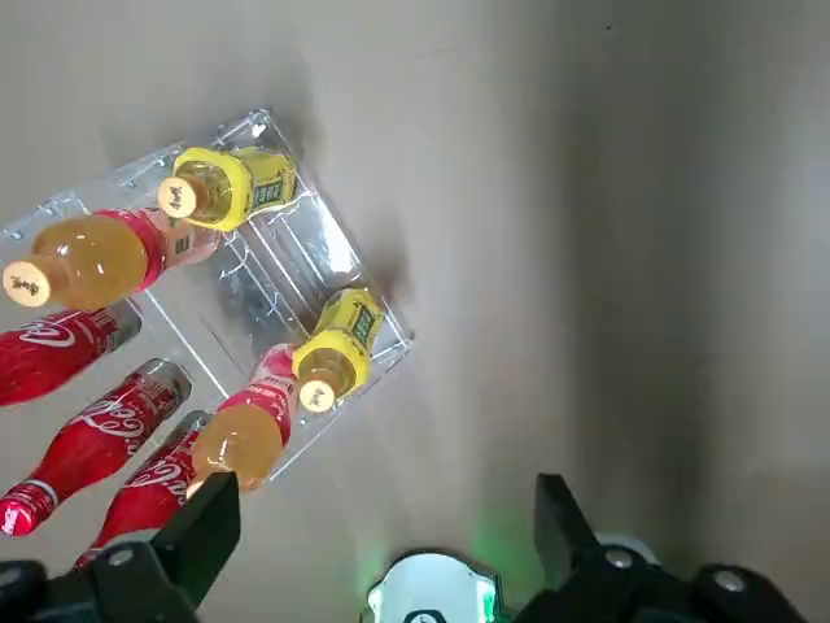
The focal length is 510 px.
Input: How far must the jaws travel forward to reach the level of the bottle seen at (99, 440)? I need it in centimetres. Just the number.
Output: 19.8
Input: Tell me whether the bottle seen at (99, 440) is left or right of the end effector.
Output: left
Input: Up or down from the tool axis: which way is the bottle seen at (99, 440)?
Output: down
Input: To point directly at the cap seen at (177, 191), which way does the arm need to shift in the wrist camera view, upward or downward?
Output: up
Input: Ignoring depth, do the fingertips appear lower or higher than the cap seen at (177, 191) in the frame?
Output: lower
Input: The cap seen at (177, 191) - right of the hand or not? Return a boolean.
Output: false
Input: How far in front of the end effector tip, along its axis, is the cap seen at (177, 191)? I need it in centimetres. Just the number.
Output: 21.1
